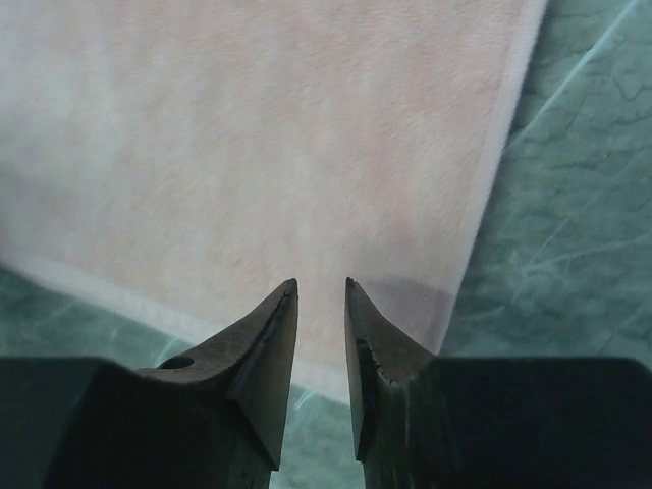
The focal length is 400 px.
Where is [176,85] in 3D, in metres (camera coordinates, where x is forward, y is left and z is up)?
(0.185, 0.073, 0.073)

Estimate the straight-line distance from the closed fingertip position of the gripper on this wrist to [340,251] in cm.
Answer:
3.1

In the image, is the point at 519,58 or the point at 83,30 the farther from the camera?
the point at 83,30

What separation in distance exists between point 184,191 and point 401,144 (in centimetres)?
10.9

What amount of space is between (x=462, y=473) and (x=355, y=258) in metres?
0.145

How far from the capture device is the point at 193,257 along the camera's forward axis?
20.5 centimetres

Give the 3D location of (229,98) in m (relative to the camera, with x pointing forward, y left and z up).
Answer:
(0.177, 0.046, 0.064)

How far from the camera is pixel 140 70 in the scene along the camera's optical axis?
190mm

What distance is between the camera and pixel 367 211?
0.548ft

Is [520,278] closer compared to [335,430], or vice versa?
[520,278]

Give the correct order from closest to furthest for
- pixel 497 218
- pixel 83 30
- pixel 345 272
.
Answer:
1. pixel 497 218
2. pixel 345 272
3. pixel 83 30

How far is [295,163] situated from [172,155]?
0.066m

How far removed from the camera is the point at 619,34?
0.130m

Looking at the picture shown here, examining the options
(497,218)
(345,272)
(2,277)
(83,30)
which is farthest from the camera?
(2,277)

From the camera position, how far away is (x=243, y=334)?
3.68 inches

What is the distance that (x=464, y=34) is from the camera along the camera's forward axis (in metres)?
0.140

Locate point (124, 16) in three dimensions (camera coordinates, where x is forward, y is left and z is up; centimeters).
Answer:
(18.7, 9.9, 10.6)

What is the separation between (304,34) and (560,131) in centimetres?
10.4

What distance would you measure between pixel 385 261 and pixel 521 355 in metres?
0.068

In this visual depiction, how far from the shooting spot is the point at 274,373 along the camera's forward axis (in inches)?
4.03

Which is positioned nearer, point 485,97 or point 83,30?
point 485,97

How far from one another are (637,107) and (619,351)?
0.089 m

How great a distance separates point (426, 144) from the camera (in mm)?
153

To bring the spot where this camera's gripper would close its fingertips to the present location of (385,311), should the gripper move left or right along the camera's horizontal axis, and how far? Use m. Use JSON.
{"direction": "right", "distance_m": 0.028}

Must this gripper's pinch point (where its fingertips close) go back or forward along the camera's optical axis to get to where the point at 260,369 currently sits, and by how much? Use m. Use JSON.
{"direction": "back", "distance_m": 0.065}

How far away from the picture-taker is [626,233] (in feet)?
0.465

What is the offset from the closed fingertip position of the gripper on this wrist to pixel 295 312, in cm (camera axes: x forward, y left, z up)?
(0.4, 0.9, -0.8)
